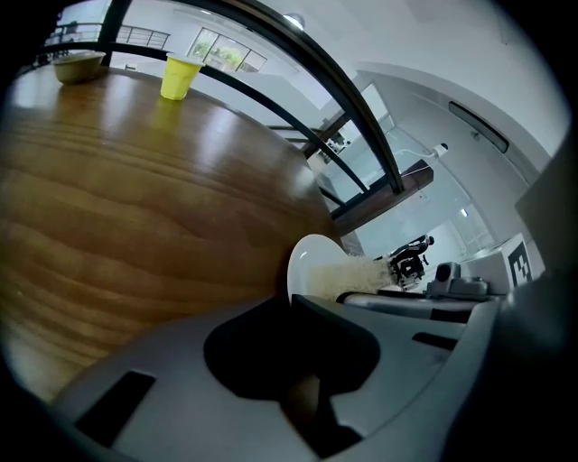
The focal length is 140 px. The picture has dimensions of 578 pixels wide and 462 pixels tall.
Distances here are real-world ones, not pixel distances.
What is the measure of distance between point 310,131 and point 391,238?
2.968 meters

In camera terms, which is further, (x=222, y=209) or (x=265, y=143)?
(x=265, y=143)

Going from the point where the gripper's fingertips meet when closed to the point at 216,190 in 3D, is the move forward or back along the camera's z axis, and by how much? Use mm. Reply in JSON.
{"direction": "forward", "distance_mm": 22}

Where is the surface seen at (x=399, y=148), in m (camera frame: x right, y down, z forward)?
(2.609, -1.945, 2.401)

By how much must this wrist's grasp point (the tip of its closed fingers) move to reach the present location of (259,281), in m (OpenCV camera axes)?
(-0.034, -0.008, 0.008)

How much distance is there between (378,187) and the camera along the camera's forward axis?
78.2 centimetres

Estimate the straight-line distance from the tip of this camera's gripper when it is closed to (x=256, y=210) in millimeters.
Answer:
101

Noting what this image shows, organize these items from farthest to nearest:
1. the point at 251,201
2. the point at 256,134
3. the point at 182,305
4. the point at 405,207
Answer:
1. the point at 405,207
2. the point at 256,134
3. the point at 251,201
4. the point at 182,305

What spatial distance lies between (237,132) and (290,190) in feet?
0.510

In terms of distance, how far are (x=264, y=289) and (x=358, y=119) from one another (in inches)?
23.69

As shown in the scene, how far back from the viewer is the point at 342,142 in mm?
3280

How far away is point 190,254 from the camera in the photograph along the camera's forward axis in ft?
0.291

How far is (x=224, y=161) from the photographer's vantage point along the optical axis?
0.525 feet

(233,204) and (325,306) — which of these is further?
(233,204)

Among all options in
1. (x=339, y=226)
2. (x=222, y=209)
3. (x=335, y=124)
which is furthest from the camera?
(x=335, y=124)

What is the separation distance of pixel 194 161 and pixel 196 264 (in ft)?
0.386

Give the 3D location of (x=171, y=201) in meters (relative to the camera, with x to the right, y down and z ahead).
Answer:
(-0.101, -0.025, 0.095)

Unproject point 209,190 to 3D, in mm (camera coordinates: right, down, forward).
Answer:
(-81, -41, 126)

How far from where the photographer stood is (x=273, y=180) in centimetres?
21.1

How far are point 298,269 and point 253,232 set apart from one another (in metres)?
0.063

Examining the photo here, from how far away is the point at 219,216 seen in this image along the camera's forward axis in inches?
4.75

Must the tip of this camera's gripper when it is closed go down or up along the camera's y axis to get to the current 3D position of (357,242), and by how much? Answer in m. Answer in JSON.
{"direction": "down", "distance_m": 0.200}

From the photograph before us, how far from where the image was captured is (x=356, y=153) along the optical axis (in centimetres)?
317.9

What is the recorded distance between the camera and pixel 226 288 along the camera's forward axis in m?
0.096

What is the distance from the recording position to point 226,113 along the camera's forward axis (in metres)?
0.226

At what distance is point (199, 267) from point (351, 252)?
268.2 centimetres

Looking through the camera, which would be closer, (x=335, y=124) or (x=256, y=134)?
(x=256, y=134)
